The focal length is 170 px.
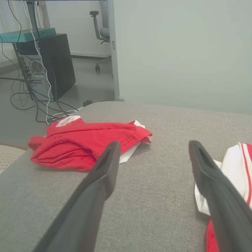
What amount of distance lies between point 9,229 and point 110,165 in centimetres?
25.5

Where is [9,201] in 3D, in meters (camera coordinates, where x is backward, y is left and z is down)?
(-0.287, 0.178, 0.117)

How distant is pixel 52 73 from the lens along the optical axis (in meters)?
1.52

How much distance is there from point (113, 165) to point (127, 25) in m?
0.80

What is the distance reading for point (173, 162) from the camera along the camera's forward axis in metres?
0.30

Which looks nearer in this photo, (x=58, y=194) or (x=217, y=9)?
(x=58, y=194)

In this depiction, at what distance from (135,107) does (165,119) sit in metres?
0.13

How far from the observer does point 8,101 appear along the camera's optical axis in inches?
65.23

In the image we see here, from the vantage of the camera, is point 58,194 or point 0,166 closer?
point 58,194

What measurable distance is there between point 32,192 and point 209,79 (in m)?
0.74

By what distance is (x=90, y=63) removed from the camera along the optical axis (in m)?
2.87

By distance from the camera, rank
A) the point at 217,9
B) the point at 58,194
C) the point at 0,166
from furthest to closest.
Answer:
the point at 0,166, the point at 217,9, the point at 58,194

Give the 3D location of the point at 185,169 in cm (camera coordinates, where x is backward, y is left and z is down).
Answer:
(-28.4, -10.2, 7.5)

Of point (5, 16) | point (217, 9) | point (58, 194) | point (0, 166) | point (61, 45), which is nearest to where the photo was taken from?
point (58, 194)

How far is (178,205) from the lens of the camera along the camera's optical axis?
0.23 meters

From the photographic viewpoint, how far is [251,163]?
0.25 meters

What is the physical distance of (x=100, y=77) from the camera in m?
2.19

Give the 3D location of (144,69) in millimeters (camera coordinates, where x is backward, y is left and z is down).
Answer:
(-817, -85, -265)

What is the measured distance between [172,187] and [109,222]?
0.343ft

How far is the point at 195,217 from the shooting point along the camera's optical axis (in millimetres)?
216

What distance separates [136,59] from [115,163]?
787 millimetres

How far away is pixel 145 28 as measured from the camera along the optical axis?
72.5cm

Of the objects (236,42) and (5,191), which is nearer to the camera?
(5,191)
